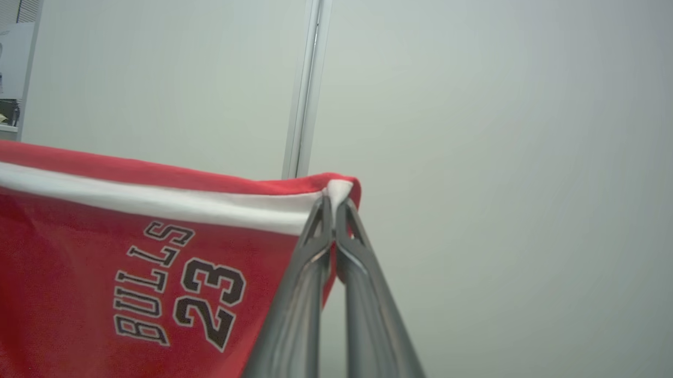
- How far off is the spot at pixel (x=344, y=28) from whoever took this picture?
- It's about 69.8 cm away.
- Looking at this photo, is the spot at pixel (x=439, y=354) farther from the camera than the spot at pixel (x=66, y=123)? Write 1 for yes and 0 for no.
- 0
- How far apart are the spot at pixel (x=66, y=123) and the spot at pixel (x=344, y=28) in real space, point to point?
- Straight line: 91.7 cm.
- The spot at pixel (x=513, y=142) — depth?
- Looks like 62.9 cm.
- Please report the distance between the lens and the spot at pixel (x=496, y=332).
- Roughly 62.1 cm from the viewpoint.
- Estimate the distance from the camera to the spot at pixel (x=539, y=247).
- Somewhere near 60.7 cm.
